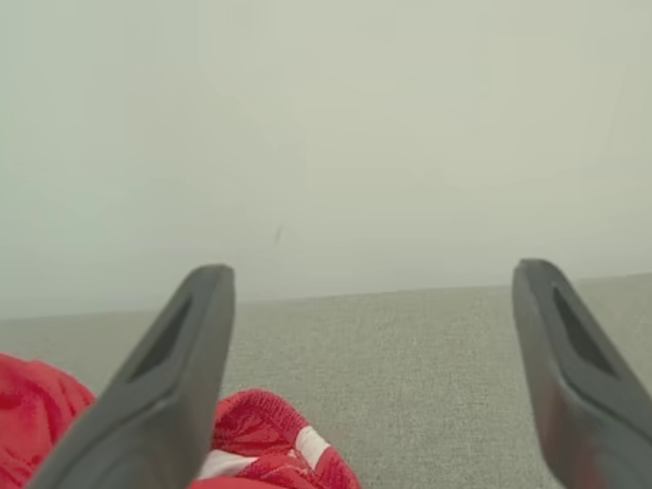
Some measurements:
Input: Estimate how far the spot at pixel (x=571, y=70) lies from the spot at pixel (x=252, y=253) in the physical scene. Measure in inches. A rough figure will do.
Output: Somewhere around 13 in.
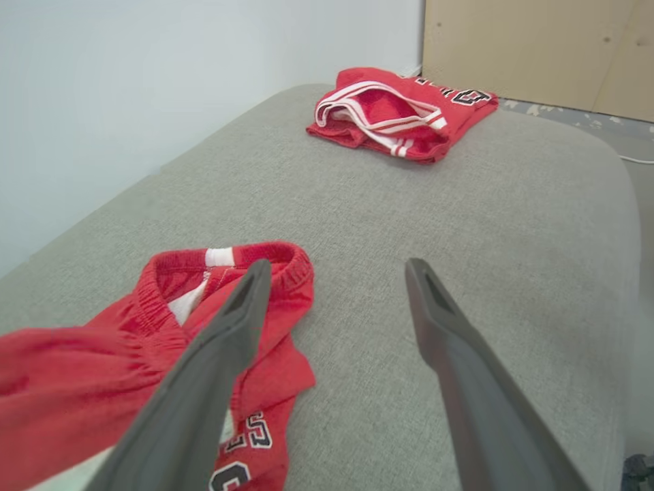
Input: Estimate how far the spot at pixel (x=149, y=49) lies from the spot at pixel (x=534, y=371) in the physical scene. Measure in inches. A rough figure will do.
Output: Somewhere around 24 in.
